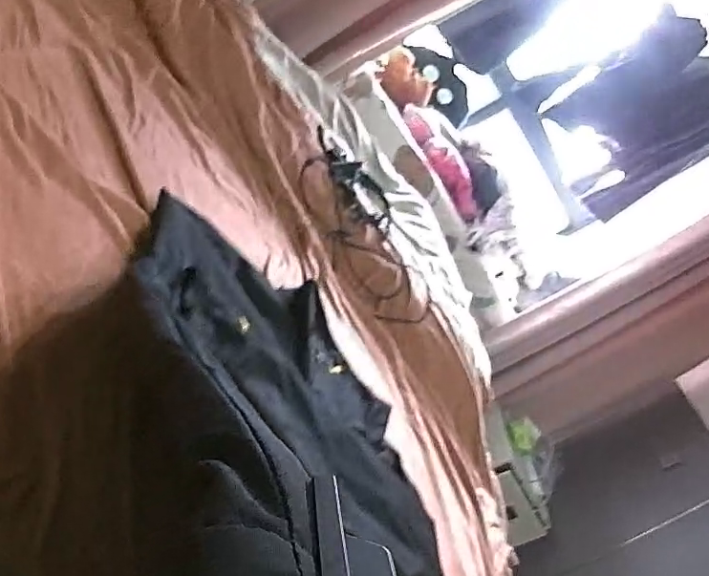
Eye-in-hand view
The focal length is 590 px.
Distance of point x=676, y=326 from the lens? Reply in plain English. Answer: The estimated depth of point x=676, y=326 from the camera is 2.027 meters.
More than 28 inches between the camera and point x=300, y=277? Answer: yes
